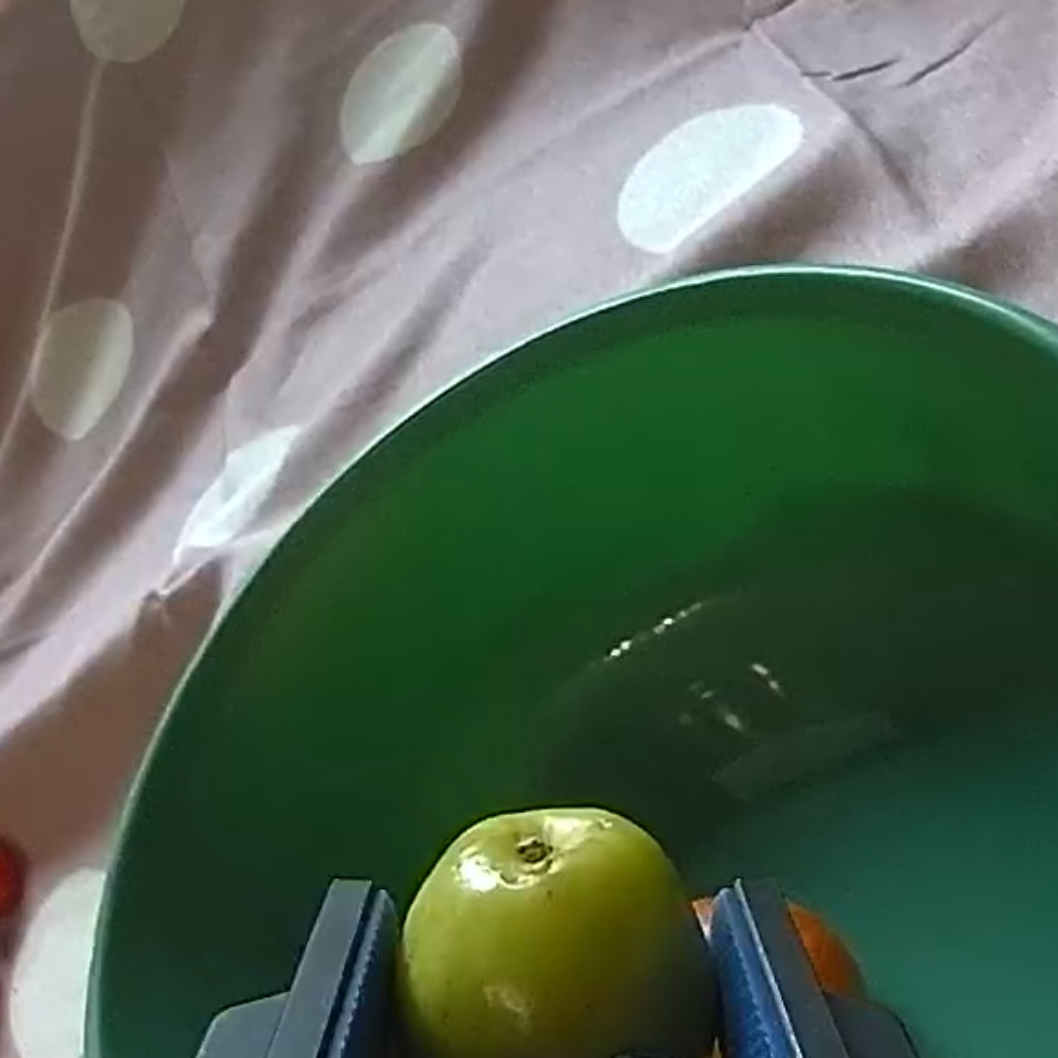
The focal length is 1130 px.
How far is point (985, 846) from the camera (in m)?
0.196
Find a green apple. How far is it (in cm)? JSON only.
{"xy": [550, 938], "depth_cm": 10.7}
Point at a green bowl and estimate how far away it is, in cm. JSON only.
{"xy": [824, 575], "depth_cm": 23.4}
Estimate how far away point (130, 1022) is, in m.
0.197
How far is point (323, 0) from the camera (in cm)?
47.4
